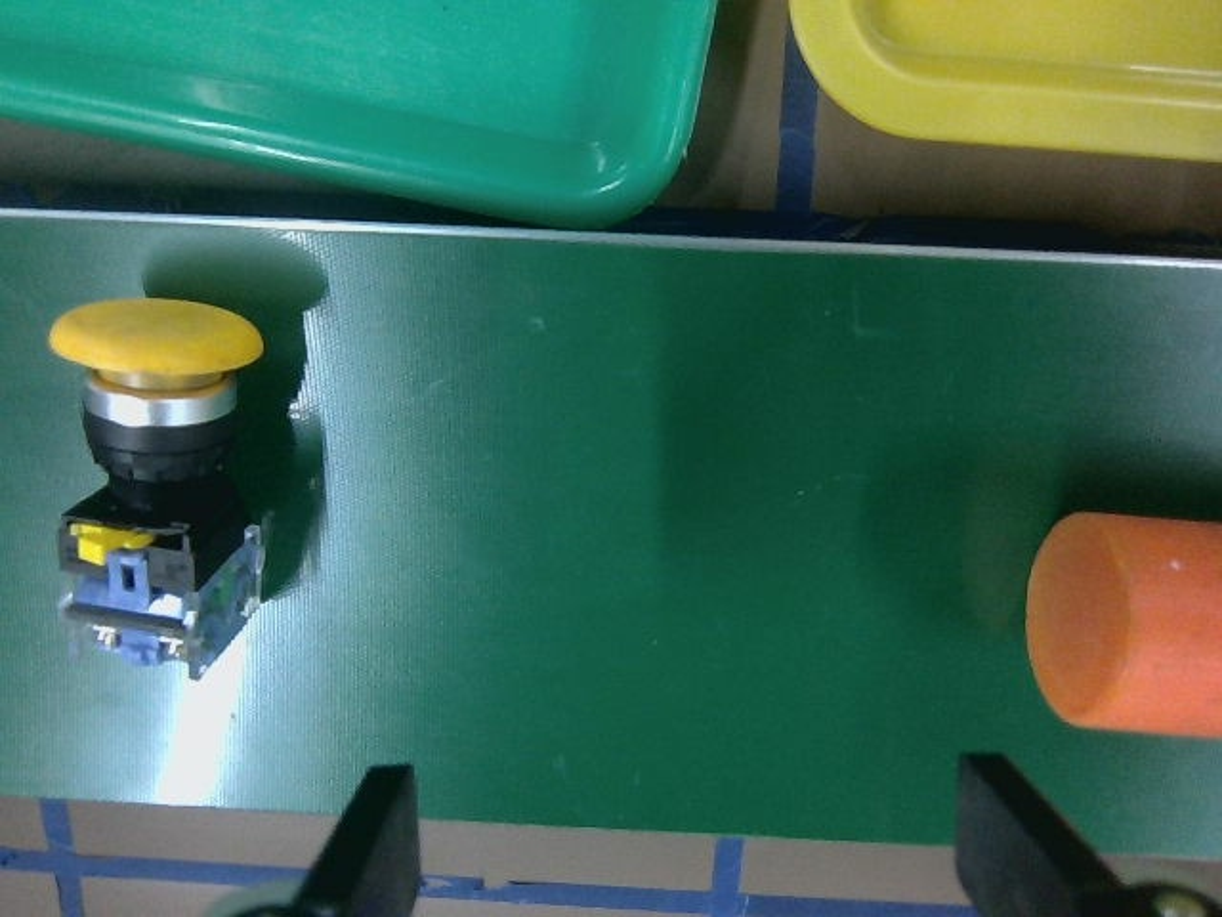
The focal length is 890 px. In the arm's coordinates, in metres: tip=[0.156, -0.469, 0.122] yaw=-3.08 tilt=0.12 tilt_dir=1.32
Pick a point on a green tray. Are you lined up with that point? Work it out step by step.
Green tray: at (520, 109)
Going straight down, the gripper lands at: (672, 645)
Gap right in the picture ≈ -0.040 m
Gap up in the picture ≈ 0.132 m
Picture right, in the arm's axes = (cos(yaw), sin(yaw)) = (cos(-3.08), sin(-3.08)) = (-0.998, -0.062)
Picture up, in the arm's axes = (-sin(yaw), cos(yaw)) = (0.062, -0.998)
Move = gap right × picture right + gap up × picture up = -0.040 × (-0.998, -0.062) + 0.132 × (0.062, -0.998) = (0.048, -0.129) m
New position = tip + move = (0.156, -0.469) + (0.048, -0.129) = (0.204, -0.598) m
Length of the move = √(0.048² + (-0.129)²) = 0.138 m
Lined up (within 0.02 m)? 0.138 ≥ 0.02, so no
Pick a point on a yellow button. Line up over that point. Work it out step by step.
Yellow button: at (117, 335)
Going straight down, the gripper lands at: (672, 645)
Gap right in the picture ≈ -0.111 m
Gap up in the picture ≈ 0.078 m
Picture right, in the arm's axes = (cos(yaw), sin(yaw)) = (cos(-3.08), sin(-3.08)) = (-0.998, -0.062)
Picture up, in the arm's axes = (-sin(yaw), cos(yaw)) = (0.062, -0.998)
Move = gap right × picture right + gap up × picture up = -0.111 × (-0.998, -0.062) + 0.078 × (0.062, -0.998) = (0.116, -0.071) m
New position = tip + move = (0.156, -0.469) + (0.116, -0.071) = (0.272, -0.540) m
Length of the move = √(0.116² + (-0.071)²) = 0.136 m
Lined up before the move (within 0.02 m)? 0.136 ≥ 0.02, so no
